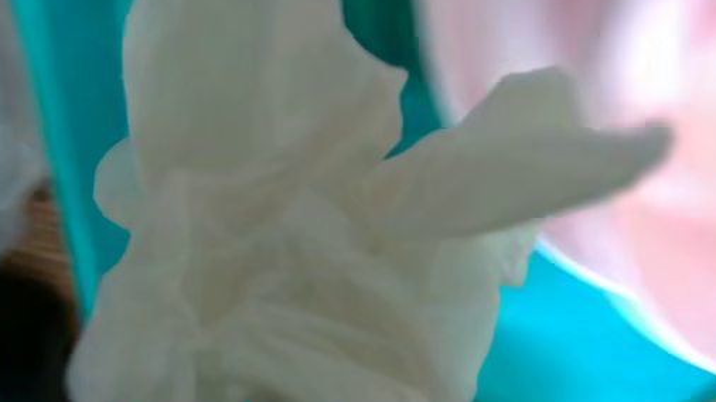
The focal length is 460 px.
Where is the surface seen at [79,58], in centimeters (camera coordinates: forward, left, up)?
(10.2, 6.5, 3.3)

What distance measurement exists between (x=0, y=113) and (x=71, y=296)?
2.80 inches

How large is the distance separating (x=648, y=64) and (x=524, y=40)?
0.104ft

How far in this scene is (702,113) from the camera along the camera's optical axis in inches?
4.31

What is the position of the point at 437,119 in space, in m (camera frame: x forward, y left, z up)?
(0.116, -0.020, 0.020)

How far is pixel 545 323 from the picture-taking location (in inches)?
5.84

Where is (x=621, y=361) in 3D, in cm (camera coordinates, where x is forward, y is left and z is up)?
(15.6, -8.7, -5.3)

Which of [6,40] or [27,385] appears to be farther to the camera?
[27,385]

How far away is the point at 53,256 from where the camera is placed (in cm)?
14.5

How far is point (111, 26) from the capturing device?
105 millimetres

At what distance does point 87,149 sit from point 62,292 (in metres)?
0.07

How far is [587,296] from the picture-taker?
142mm

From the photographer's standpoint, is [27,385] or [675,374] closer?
[27,385]

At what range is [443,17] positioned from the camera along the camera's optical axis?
84mm

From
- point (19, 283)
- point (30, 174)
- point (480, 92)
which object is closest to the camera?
point (480, 92)

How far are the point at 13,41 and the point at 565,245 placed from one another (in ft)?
0.45

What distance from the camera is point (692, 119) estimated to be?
4.32 inches

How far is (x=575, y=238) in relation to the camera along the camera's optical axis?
110 millimetres

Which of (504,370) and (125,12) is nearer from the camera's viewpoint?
(125,12)

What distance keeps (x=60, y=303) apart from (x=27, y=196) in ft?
0.16

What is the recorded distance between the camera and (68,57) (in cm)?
10.1

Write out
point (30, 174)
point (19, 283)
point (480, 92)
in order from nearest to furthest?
point (480, 92) < point (30, 174) < point (19, 283)

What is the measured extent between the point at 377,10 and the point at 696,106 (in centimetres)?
7.6
